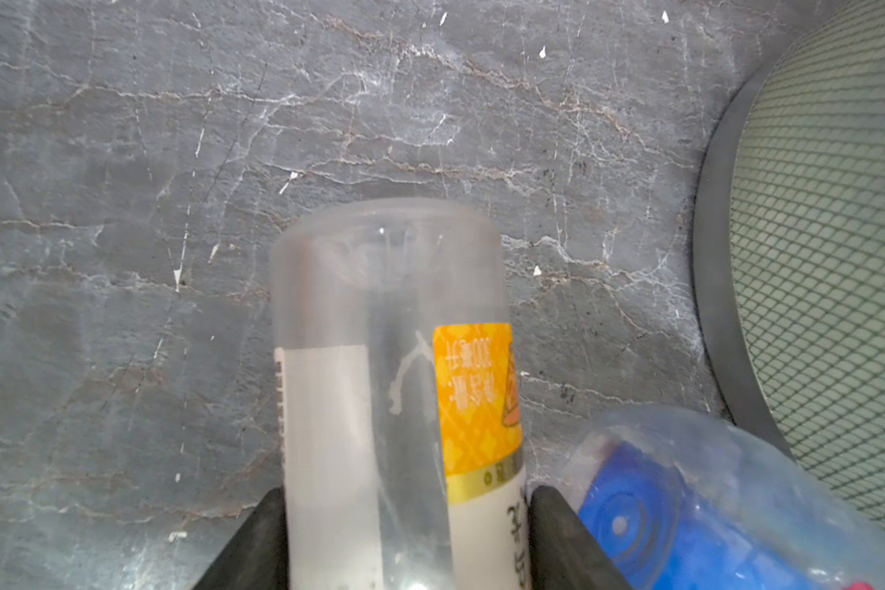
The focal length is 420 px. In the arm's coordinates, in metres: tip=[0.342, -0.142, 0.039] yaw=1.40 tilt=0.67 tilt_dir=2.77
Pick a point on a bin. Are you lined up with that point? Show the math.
Bin: at (884, 219)
Spot straight below the gripper: (413, 522)
Offset right in the image ≈ 0.113 m
Offset up in the image ≈ 0.065 m
Image right, in the arm's axes = (cos(yaw), sin(yaw)) = (cos(1.40), sin(1.40)) = (0.170, 0.985)
Image up, in the arm's axes = (-sin(yaw), cos(yaw)) = (-0.985, 0.170)
Move = offset right × image right + offset up × image up = 0.113 × (0.170, 0.985) + 0.065 × (-0.985, 0.170) = (-0.045, 0.122) m
Target = tip + move = (0.342, -0.142) + (-0.045, 0.122) = (0.297, -0.020) m
Distance to move = √((-0.045)² + 0.122²) = 0.130 m
Lined up (within 0.02 m)? 0.130 ≥ 0.02, so no
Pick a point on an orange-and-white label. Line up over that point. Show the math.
Orange-and-white label: at (478, 407)
Spot straight below the gripper: (413, 522)
Offset right in the image ≈ 0.008 m
Offset up in the image ≈ 0.026 m
Image right, in the arm's axes = (cos(yaw), sin(yaw)) = (cos(1.40), sin(1.40)) = (0.170, 0.985)
Image up, in the arm's axes = (-sin(yaw), cos(yaw)) = (-0.985, 0.170)
Move = offset right × image right + offset up × image up = 0.008 × (0.170, 0.985) + 0.026 × (-0.985, 0.170) = (-0.024, 0.012) m
Target = tip + move = (0.342, -0.142) + (-0.024, 0.012) = (0.318, -0.130) m
Distance to move = √((-0.024)² + 0.012²) = 0.027 m
Lined up before moving (within 0.02 m)? 0.027 ≥ 0.02, so no
